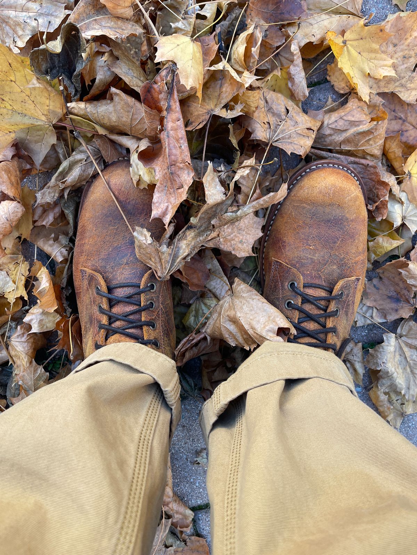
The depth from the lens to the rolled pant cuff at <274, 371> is 0.407 meters.
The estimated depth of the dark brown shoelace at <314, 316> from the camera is 0.527 meters.
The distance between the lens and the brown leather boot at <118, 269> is 0.521 meters.
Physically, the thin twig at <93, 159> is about 0.170 meters in length.
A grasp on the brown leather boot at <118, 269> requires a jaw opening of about 0.105 meters.
